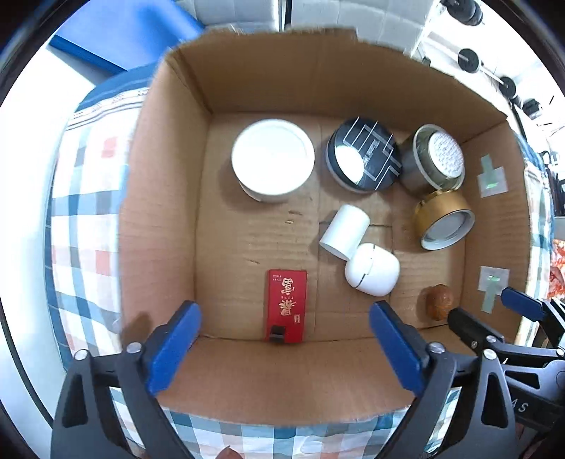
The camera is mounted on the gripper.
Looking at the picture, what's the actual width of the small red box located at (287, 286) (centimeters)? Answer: approximately 3.4 cm
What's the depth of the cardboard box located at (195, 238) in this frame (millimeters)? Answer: approximately 195 mm
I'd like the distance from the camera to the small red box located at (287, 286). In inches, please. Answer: approximately 7.4 in
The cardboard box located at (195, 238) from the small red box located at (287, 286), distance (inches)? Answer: approximately 3.8 in
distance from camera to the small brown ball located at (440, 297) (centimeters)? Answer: approximately 17.6 cm
